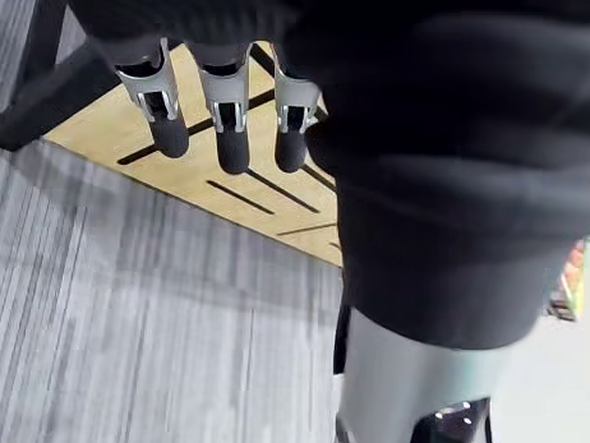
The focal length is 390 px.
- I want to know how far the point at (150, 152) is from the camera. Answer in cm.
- 62.1cm.
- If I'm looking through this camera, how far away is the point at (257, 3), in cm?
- 6.7cm.
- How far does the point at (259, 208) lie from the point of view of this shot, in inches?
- 32.6in.
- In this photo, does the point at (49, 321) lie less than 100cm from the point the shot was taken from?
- Yep.
